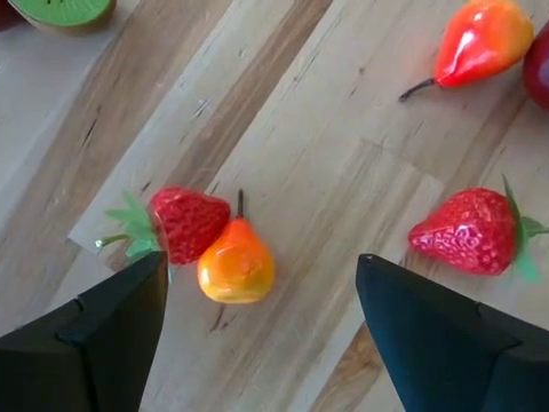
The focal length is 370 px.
Along where the gripper points, the separation between its tips and the strawberry at pixel (184, 223) is 0.036 m.
The TCP must translate sideways to align with the small orange pear at pixel (236, 263), by 0.007 m to the left.
Moving straight along its axis, the tool tip reaches the level of the small orange pear at pixel (236, 263) after 0.025 m.
The lateral and vertical move bringing the gripper in line with the strawberry at pixel (184, 223) is 0.026 m to the left and 0.001 m up.
